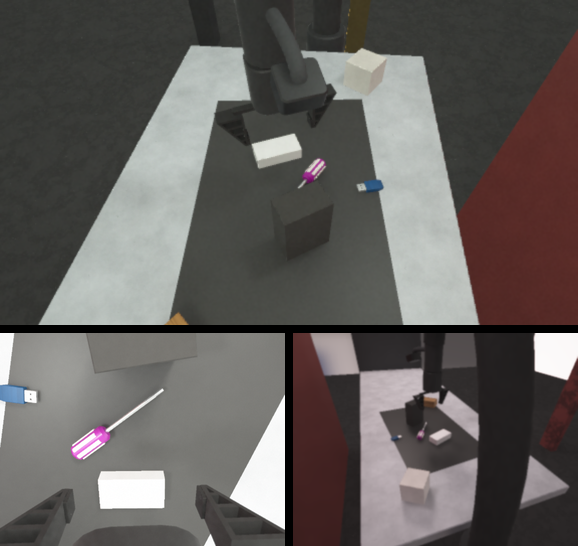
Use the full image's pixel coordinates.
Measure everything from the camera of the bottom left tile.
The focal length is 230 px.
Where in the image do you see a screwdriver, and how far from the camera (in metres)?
(103, 433), 0.237 metres

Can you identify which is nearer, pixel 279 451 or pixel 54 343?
pixel 54 343

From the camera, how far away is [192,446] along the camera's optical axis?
0.261m

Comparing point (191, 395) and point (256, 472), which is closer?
point (191, 395)

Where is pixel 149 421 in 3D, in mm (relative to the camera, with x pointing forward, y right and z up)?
(251, 7, 20)

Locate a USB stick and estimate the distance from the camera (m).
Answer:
(17,394), 0.233 m

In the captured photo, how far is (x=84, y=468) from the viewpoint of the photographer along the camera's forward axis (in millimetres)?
271

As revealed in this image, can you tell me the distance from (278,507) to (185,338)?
0.262m

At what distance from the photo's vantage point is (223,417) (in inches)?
9.83

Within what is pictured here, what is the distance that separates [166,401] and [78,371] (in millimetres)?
96

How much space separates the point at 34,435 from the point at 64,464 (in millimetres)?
48

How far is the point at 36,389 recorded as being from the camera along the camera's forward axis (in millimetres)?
239

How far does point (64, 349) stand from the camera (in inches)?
8.89

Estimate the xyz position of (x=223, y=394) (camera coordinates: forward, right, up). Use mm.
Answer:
(241, 86, 48)

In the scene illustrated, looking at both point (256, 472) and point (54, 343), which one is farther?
point (256, 472)

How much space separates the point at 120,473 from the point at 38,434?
0.102 metres

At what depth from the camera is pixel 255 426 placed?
254 mm

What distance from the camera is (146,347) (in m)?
0.137

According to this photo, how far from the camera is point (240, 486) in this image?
0.280 m

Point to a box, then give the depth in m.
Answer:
[131, 489], 0.255 m
